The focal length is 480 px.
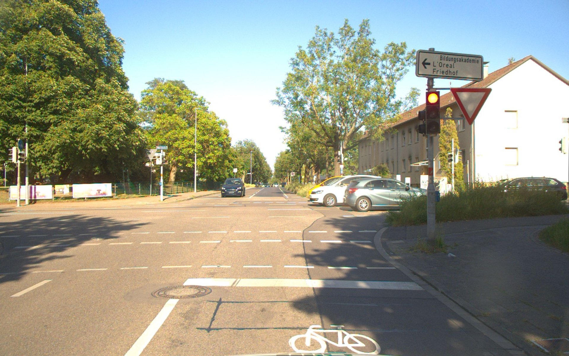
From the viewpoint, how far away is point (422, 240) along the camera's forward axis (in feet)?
33.0

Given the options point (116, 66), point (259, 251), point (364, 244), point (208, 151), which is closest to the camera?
point (259, 251)

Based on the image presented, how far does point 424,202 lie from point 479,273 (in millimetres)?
7627

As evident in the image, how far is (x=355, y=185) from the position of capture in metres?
21.0

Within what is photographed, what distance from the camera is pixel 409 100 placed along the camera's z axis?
122 ft

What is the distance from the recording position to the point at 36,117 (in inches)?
1151

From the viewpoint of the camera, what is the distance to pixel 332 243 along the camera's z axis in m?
11.0

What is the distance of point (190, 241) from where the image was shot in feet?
37.2

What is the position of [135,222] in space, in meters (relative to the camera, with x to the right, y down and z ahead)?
(-5.42, 1.58, 16.86)

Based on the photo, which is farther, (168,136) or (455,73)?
(168,136)

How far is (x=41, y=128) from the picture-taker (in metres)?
30.3

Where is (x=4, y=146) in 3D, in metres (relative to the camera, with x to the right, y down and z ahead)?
(-17.13, -1.63, 28.80)

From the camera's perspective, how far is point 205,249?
33.0 ft

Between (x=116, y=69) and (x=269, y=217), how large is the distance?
2194cm

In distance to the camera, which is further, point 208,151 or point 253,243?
point 208,151

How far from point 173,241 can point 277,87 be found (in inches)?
1124

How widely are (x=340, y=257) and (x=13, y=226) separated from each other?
12282 millimetres

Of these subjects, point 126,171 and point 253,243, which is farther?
point 126,171

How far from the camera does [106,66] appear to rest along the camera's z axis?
111 ft

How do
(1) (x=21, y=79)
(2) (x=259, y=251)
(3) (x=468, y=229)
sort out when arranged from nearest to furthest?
(2) (x=259, y=251) < (3) (x=468, y=229) < (1) (x=21, y=79)

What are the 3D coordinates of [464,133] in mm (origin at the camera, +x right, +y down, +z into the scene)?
(14203, -3183, 38671)

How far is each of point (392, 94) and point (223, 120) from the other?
20.0 meters

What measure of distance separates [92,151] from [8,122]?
5.00m
